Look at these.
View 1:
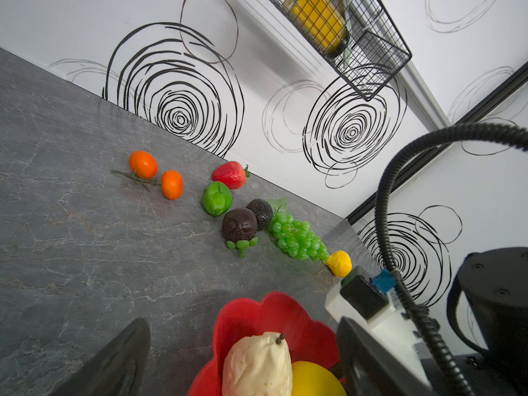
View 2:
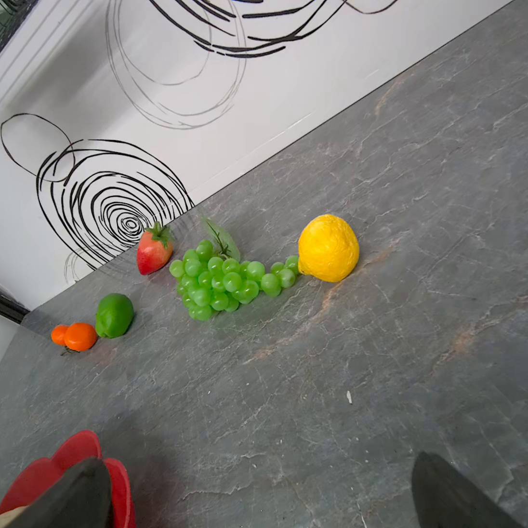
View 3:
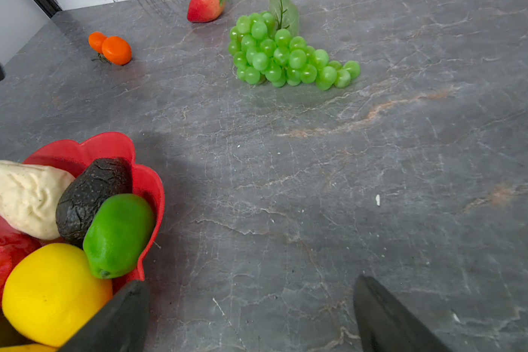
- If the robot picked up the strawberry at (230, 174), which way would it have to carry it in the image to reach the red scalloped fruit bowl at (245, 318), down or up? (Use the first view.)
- Down
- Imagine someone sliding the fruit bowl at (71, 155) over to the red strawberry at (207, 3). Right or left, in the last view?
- Right
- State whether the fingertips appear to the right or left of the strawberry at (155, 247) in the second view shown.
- Right
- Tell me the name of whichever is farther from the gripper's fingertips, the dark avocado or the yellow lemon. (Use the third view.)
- The dark avocado
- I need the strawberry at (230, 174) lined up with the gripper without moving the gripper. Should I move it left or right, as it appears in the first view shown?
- Right
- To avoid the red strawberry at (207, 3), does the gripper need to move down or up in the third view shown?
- Down
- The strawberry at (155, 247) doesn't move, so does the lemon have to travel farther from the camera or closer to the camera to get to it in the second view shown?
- Farther
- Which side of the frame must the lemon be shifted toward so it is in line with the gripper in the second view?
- Left
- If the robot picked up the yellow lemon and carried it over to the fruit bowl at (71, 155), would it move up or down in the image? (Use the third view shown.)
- Up
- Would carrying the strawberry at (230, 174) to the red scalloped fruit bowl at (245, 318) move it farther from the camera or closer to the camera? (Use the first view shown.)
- Closer
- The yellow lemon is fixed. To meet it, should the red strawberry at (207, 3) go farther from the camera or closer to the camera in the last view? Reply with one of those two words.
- Closer
